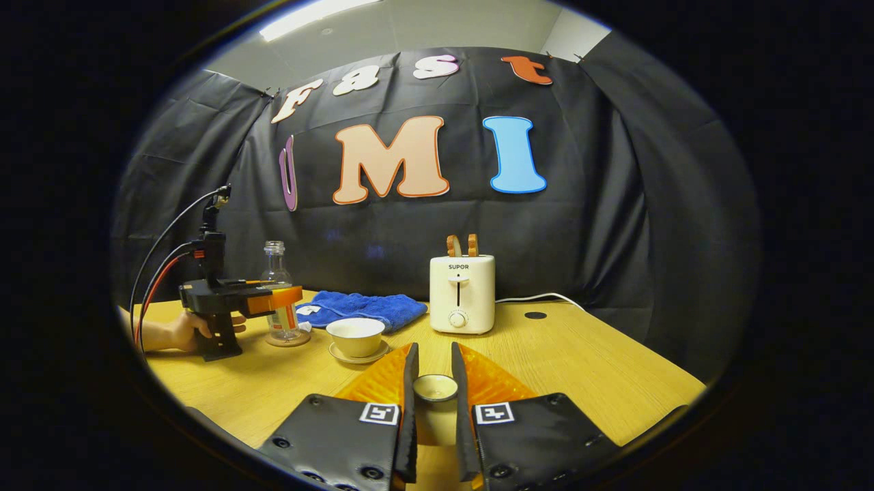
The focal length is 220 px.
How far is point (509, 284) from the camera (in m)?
0.62
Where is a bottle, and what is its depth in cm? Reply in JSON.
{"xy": [283, 318], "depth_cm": 30.6}
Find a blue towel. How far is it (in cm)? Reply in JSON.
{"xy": [392, 309], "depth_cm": 46.5}
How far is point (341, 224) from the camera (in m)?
0.69
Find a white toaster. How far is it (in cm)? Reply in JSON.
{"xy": [462, 275], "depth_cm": 39.9}
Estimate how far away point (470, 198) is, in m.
0.61
